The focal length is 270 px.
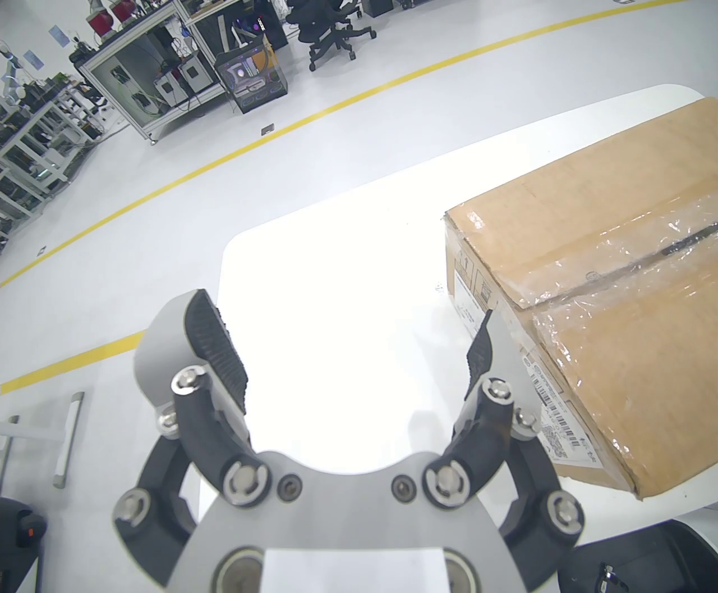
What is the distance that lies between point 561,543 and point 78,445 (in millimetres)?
1950

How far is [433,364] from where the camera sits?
35.2cm

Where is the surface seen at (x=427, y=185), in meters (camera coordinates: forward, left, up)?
(0.492, -0.143, 0.211)

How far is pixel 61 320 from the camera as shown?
1.772 meters

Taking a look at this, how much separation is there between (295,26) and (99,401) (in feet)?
13.934

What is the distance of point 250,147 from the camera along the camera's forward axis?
2.018m

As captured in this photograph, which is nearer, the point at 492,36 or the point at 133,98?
the point at 492,36

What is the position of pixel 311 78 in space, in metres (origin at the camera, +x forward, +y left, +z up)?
(2.281, 0.338, 1.944)

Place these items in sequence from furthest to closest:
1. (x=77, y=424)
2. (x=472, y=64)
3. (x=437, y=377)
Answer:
(x=472, y=64) > (x=77, y=424) > (x=437, y=377)

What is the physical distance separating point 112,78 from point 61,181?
1935 millimetres

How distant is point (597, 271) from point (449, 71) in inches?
87.38

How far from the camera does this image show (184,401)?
72 mm

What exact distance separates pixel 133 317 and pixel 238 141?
1557 millimetres

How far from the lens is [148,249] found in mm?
1821

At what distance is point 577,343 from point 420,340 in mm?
209

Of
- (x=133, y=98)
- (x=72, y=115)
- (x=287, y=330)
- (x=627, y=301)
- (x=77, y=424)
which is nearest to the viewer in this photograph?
(x=627, y=301)

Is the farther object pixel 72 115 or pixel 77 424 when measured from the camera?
pixel 72 115

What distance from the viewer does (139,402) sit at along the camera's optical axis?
1.241 m

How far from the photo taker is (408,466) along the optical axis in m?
0.062

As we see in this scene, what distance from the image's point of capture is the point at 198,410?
71mm

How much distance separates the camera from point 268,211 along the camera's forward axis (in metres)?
1.588

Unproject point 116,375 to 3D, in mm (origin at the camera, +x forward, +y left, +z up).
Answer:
(1368, 1248, -407)

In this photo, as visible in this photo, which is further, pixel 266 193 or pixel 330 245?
pixel 266 193
